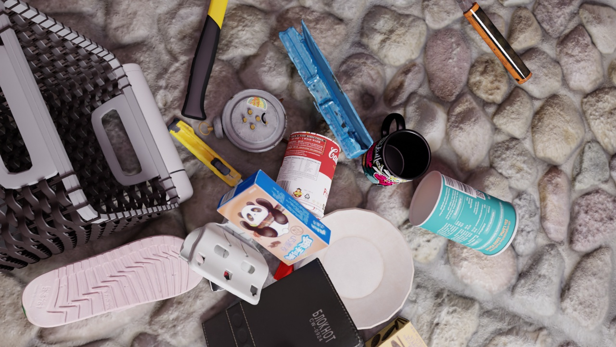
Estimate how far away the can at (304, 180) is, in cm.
70.1
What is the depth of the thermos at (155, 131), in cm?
68.3
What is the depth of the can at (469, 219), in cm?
74.7
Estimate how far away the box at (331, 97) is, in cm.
72.3
